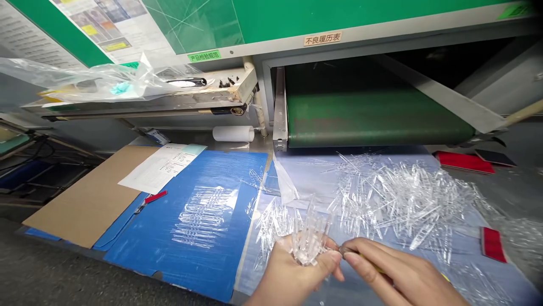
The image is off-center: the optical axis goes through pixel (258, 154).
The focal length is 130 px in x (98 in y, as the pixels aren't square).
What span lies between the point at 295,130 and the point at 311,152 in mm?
151

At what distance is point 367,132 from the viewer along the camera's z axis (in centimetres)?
36.0

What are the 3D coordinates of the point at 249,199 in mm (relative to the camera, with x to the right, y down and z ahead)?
(-27, 183, 412)

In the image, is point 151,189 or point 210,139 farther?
point 210,139

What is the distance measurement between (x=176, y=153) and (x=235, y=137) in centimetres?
30.2

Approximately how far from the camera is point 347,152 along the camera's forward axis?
1.523 feet

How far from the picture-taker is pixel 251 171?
0.48 meters

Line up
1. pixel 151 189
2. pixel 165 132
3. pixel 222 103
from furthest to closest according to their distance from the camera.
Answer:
pixel 165 132, pixel 151 189, pixel 222 103

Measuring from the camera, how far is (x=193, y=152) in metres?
0.61

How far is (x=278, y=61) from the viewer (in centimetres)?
38.4

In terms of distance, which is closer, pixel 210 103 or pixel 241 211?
pixel 210 103

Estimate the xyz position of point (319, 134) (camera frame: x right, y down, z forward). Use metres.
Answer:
(0.174, -0.076, 0.382)

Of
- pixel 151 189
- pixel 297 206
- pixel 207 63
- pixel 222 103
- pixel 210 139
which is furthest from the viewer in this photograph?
pixel 210 139

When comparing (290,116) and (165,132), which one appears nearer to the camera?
(290,116)

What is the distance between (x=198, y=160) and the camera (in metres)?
0.57

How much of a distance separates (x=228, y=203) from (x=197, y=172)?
20.6cm

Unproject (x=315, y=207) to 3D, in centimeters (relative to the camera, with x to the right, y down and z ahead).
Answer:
(15.5, 18.9, 36.1)

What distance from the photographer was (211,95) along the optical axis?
0.28 meters

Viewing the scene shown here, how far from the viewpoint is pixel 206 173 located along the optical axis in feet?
1.66

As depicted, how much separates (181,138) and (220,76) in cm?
44.0

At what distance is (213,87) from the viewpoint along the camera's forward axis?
1.156 ft

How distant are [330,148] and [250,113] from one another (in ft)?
1.19

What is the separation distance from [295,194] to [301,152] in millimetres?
206
